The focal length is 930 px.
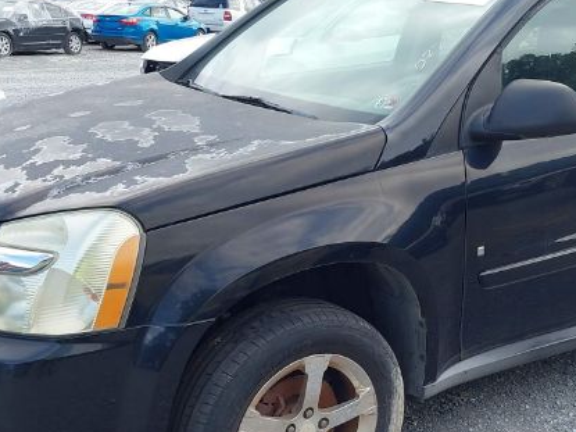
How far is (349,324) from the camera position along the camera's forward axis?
9.17 feet

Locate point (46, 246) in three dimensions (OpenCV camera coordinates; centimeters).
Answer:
(-63, 8, 253)

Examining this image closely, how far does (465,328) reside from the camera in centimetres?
311

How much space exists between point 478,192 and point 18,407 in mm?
1513

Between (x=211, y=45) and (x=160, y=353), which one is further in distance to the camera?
(x=211, y=45)

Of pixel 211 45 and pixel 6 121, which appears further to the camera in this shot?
pixel 211 45

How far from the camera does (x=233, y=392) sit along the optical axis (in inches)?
103

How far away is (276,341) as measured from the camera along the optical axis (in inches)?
105

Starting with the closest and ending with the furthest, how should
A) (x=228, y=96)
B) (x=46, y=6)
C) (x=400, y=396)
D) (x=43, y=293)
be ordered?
(x=43, y=293)
(x=400, y=396)
(x=228, y=96)
(x=46, y=6)

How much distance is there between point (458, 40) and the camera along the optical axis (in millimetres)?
3115

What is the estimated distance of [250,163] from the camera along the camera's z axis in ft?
8.90

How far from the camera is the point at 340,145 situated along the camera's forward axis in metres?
2.83

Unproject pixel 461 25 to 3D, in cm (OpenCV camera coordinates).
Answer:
(60, -65, 320)

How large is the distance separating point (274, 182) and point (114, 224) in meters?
0.46

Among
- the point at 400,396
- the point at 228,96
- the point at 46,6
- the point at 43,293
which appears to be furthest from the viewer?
the point at 46,6

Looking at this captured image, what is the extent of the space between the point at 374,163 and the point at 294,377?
69cm

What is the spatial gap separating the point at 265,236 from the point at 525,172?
98 cm

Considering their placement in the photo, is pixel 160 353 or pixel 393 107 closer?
pixel 160 353

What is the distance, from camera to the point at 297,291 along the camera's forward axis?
116 inches

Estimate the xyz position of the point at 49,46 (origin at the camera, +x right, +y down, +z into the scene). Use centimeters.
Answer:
(-545, -387, 2239)

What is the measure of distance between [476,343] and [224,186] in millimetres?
1117

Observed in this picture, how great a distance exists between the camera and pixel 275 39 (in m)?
3.92

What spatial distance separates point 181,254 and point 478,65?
3.93 feet
